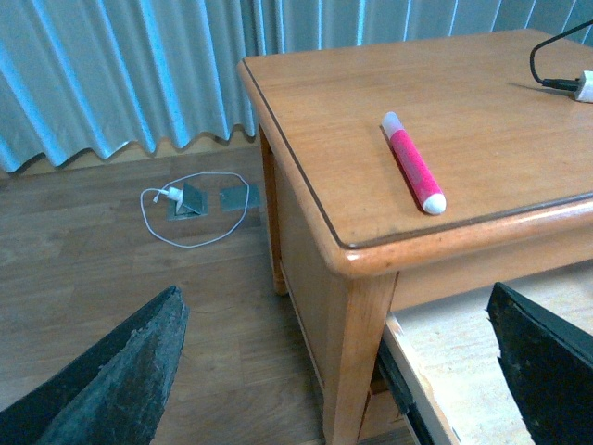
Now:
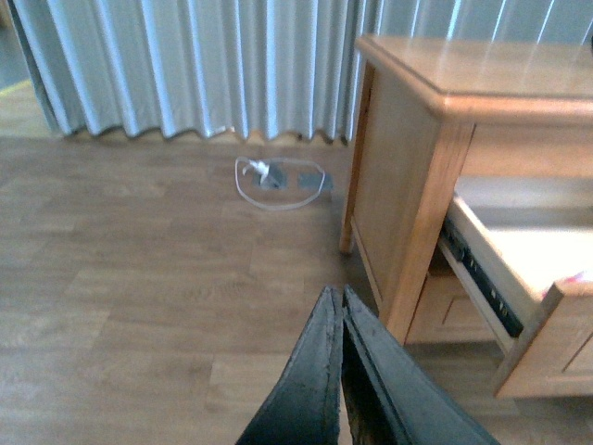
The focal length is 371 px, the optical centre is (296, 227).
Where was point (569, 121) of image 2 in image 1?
[526, 238]
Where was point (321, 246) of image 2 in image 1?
[254, 287]
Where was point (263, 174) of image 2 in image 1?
[178, 201]
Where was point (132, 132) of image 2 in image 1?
[11, 166]
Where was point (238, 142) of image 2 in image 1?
[145, 156]
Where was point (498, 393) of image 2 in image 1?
out of view
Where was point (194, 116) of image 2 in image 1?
[85, 134]
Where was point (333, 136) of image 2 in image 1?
[253, 133]
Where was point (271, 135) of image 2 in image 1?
[182, 143]
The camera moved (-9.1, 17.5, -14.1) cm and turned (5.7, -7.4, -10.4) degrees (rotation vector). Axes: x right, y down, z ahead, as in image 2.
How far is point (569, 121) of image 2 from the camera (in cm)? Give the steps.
Match in image 1: (526, 238)
Lens distortion: small
Without the rotation = (526, 238) rotated by (-5.7, 7.4, 10.4) degrees = (592, 329)
Parallax in y = 329 - 121 = 208 px
Pixels from centre = 329 - 227 = 102 px
Depth = (focal length × move down - pixels from centre × move ahead) / parallax = (371 × 17.5 - 102 × (-14.1)) / 208 = (6492.5 - (-1438.2)) / 208 = 7930.7 / 208 = 38.1 cm
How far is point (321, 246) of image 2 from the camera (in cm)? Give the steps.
Match in image 1: (254, 287)
Lens distortion: small
Without the rotation = (254, 287) rotated by (-5.7, 7.4, 10.4) degrees = (288, 320)
Parallax in y = 320 - 246 = 74 px
Pixels from centre = 320 - 227 = 93 px
Depth = (focal length × move down - pixels from centre × move ahead) / parallax = (371 × 17.5 - 93 × (-14.1)) / 74 = (6492.5 - (-1311.3)) / 74 = 7803.8 / 74 = 105.5 cm
